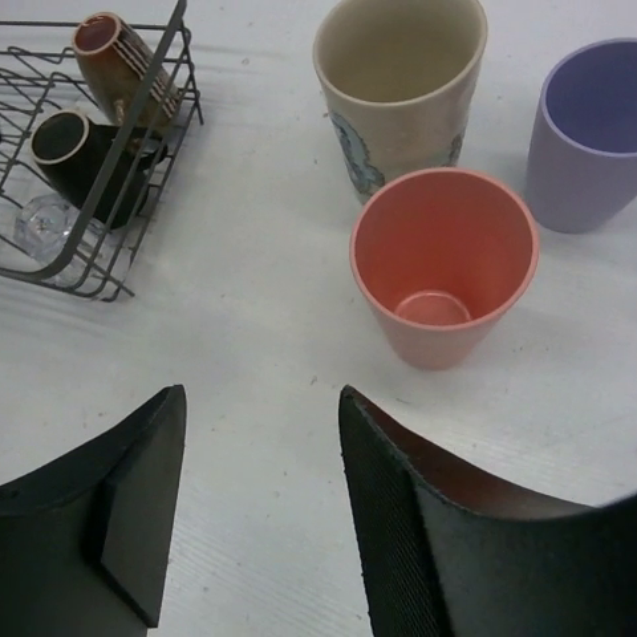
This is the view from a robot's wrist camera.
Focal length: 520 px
Q1. Which horizontal direction in the frame should the gripper slide to get away from the cup?
A. right B. left
A1. B

Q2. Which way must the cup move to reach the lavender tumbler, left or right?
A. right B. left
A2. A

